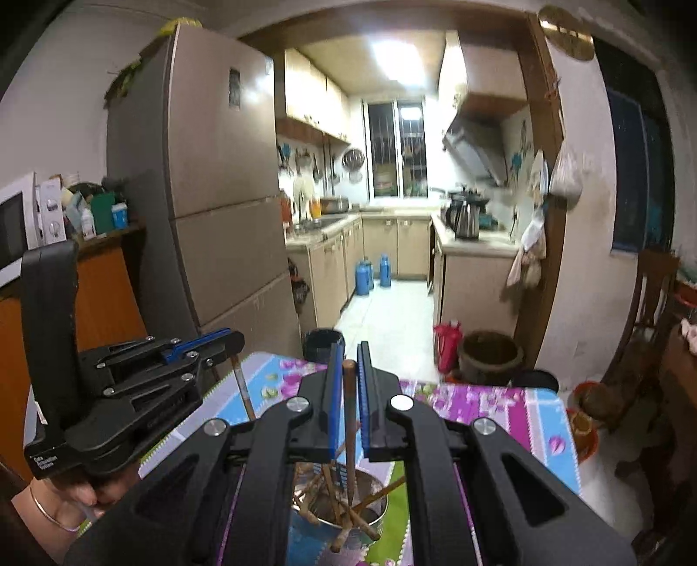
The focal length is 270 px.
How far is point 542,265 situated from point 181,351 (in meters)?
1.44

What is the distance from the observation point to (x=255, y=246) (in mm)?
999

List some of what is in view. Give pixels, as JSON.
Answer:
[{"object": "steel holder", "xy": [375, 516]}]

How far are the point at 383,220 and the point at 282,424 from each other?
2.96 meters

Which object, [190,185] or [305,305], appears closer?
[190,185]

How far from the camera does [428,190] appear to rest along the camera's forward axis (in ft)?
10.39

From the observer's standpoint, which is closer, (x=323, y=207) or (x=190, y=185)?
(x=190, y=185)

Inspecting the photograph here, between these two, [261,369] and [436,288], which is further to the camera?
[436,288]

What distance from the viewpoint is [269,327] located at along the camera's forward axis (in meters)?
1.12

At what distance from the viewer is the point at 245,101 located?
785mm

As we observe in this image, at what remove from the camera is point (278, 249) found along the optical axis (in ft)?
3.77

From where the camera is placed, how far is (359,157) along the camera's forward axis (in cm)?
305.4

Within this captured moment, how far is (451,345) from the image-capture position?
149.8cm

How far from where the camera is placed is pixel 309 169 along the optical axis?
2.74 metres

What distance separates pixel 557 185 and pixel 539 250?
341 millimetres

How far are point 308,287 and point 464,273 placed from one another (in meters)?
0.97

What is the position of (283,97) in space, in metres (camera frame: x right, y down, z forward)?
(-0.451, -1.294, 1.438)

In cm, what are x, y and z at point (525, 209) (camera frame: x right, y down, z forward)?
(108.6, -48.7, 134.6)
